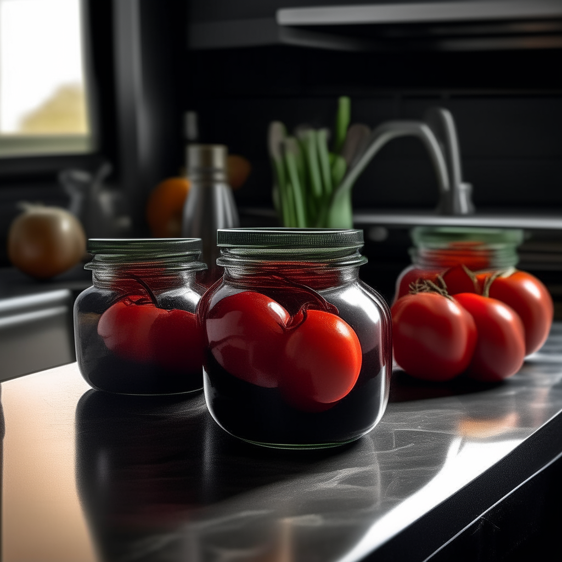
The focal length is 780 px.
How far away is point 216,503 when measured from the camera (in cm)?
51

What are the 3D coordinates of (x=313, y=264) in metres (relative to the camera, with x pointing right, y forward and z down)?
(0.02, 0.60, -0.01)

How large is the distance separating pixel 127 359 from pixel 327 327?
238mm

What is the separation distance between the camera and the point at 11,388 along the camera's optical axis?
0.82m

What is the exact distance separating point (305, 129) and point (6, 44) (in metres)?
0.91

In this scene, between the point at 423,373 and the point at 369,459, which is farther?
the point at 423,373

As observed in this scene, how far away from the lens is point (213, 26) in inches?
90.7

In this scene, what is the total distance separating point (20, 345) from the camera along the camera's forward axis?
5.11ft

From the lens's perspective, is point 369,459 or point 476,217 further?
point 476,217

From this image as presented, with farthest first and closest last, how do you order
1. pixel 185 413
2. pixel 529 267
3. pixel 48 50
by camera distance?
pixel 48 50 → pixel 529 267 → pixel 185 413

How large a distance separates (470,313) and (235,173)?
5.76 ft

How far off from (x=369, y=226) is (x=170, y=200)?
0.56m

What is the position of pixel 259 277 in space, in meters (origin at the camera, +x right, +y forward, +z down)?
(-0.02, 0.61, 0.00)

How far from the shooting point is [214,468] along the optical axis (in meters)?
0.58

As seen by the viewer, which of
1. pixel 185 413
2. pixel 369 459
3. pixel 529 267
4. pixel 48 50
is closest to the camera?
pixel 369 459

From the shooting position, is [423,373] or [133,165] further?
[133,165]

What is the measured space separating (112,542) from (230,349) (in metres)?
0.18

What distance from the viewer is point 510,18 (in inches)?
77.0

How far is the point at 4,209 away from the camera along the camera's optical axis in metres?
2.05

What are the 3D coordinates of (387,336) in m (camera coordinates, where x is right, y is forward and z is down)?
(0.09, 0.64, 0.05)

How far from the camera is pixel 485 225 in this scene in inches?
74.3

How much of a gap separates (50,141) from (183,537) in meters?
1.92

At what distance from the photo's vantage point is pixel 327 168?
73.2 inches
